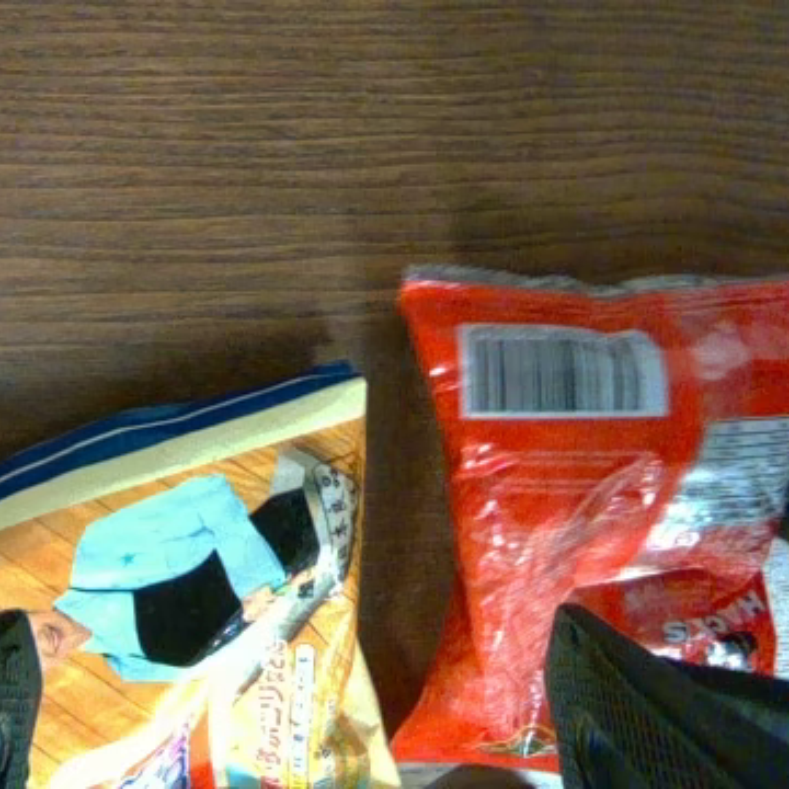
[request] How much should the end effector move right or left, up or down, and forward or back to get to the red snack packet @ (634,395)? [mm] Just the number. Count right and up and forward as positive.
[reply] +75, +3, +70
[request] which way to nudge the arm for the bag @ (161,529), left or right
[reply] left
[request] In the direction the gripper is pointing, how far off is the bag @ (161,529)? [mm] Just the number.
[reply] 60
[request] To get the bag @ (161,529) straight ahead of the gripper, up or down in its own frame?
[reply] down
